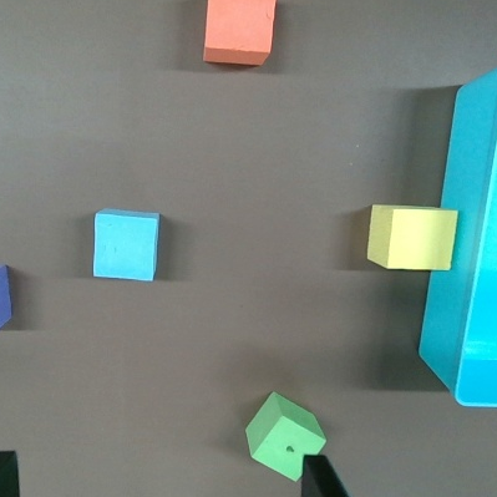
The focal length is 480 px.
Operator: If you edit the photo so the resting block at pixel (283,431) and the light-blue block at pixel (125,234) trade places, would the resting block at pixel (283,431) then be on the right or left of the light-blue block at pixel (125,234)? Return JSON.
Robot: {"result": "left"}
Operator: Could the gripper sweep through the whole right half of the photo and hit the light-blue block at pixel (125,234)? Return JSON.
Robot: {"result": "no"}
